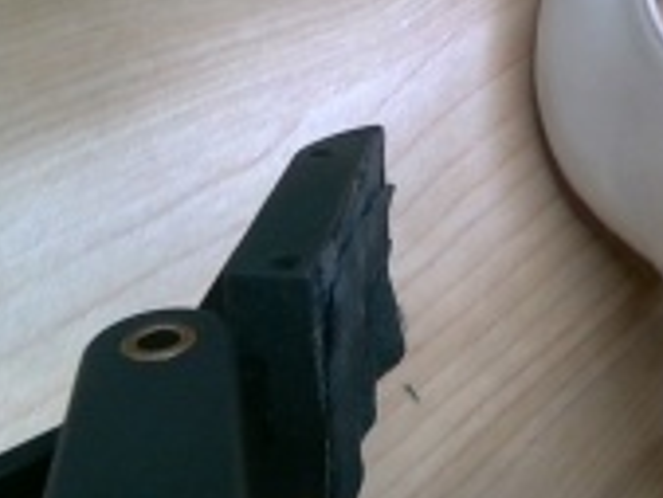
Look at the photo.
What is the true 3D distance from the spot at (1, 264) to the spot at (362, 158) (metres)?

0.08m

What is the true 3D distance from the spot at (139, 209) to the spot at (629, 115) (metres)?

0.09m

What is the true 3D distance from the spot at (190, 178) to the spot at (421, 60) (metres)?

0.06m

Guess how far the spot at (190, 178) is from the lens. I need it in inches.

Estimated at 6in.

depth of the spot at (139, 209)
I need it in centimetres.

16cm, roughly.

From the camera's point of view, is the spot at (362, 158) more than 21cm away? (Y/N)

N

